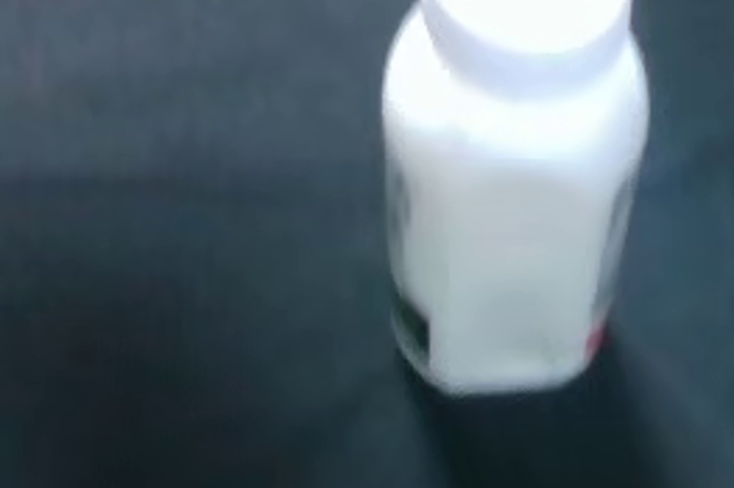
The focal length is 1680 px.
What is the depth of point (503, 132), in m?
0.34
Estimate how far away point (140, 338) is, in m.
0.44
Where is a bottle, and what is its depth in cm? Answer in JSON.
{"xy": [512, 107], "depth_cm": 34.0}
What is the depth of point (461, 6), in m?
0.32
